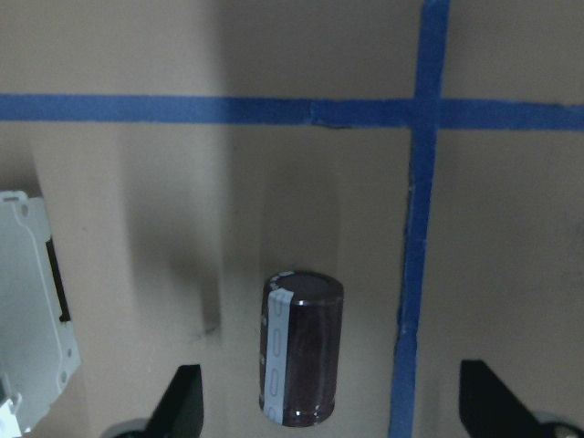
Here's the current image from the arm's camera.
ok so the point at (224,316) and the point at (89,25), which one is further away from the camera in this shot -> The point at (224,316)
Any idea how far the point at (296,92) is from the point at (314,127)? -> 0.014 m
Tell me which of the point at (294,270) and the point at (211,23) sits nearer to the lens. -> The point at (211,23)
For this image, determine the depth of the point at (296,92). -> 0.156 m
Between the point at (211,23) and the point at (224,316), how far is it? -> 0.114 m
